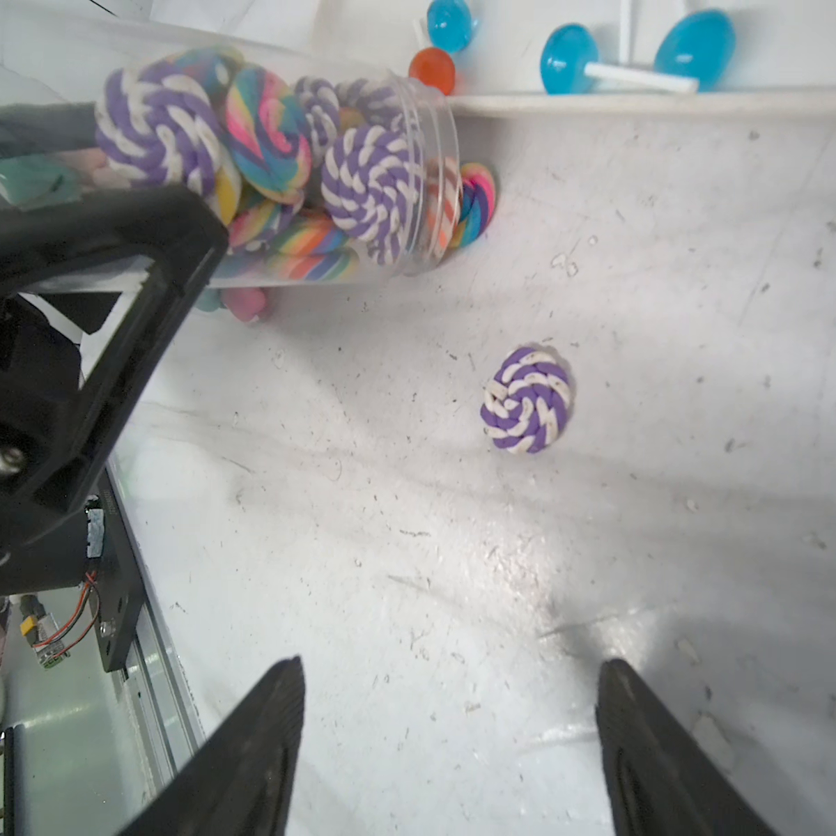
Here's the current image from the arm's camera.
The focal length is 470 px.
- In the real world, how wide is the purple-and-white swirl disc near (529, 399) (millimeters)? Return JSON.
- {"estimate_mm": 24}
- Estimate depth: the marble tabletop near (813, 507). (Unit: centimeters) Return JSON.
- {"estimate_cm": 8.4}
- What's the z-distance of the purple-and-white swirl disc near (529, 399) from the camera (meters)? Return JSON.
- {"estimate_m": 0.122}
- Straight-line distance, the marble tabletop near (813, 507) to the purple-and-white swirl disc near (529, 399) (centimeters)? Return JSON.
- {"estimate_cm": 6.2}
